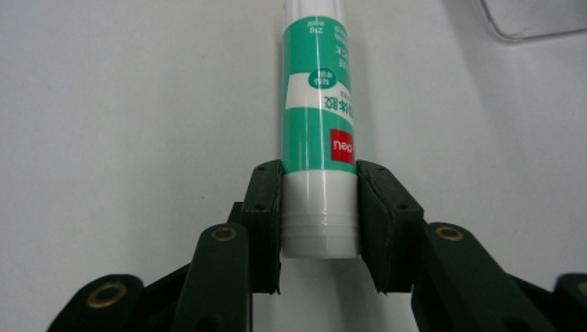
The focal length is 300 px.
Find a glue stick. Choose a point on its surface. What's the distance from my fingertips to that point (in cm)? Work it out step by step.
Where the fingertips would meet: pixel (316, 183), depth ≈ 11.2 cm
Glue stick: pixel (320, 233), depth ≈ 7.7 cm
Ahead = object depth − fingertip depth = 7.7 − 11.2 = -3.5 cm
Right of the fingertips ≈ -0.2 cm
Down from the fingertips ≈ 1.1 cm
Total distance = √(ahead² + right² + down²) = √((-3.5)² + (-0.2)² + 1.1²) = 3.7 cm
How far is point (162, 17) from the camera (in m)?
0.138
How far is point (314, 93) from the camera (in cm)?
8.5
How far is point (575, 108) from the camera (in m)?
0.125
